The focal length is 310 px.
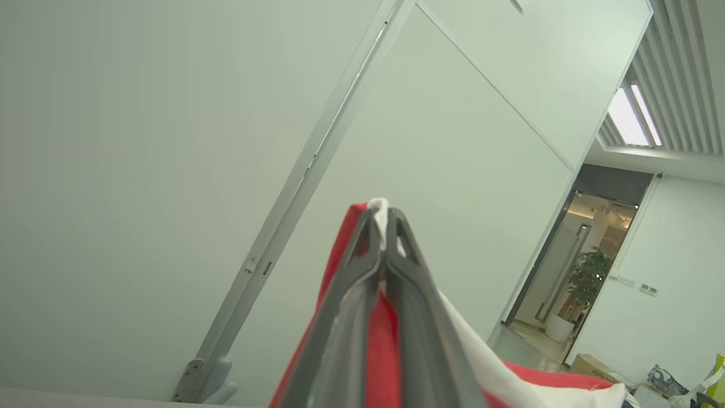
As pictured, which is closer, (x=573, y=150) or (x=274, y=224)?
(x=274, y=224)

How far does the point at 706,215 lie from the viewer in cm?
289.5

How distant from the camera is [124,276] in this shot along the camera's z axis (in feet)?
1.976

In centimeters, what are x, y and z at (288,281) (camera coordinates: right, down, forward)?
(-18.6, 19.5, 78.1)

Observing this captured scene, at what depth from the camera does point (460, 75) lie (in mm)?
867

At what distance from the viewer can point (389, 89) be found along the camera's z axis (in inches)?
30.51

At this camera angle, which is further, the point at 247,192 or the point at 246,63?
the point at 247,192

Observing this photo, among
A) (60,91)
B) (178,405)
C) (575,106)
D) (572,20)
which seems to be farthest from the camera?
(575,106)

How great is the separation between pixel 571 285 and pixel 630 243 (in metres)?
0.849

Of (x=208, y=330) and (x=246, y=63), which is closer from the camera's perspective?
(x=246, y=63)

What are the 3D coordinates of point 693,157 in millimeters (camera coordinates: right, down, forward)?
(3266, -464, 2790)

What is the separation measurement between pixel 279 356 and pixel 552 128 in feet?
4.005

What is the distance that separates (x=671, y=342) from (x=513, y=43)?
3765 mm

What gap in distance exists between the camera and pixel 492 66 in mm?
932

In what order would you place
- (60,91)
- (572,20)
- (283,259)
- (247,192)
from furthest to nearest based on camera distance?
1. (572,20)
2. (283,259)
3. (247,192)
4. (60,91)

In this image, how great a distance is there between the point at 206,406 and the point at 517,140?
3.642ft

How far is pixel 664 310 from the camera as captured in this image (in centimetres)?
297.4

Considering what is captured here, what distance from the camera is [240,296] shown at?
0.731 meters

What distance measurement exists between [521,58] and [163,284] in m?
1.192

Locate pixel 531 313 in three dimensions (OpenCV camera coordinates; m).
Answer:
(2.268, 1.469, 4.028)

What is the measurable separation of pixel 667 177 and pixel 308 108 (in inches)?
171.54

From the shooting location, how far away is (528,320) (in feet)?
13.225

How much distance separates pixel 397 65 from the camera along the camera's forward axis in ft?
2.523
